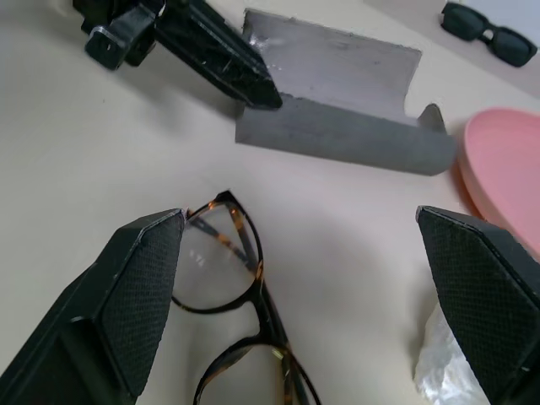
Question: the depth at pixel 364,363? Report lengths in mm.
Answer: 150

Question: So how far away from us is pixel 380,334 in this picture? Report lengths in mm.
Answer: 161

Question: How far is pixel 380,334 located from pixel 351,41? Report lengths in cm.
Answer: 21.1

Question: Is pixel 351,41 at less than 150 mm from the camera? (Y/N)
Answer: N.

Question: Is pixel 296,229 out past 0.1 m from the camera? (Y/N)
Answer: Y.

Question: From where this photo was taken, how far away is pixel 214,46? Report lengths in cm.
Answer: 15.8

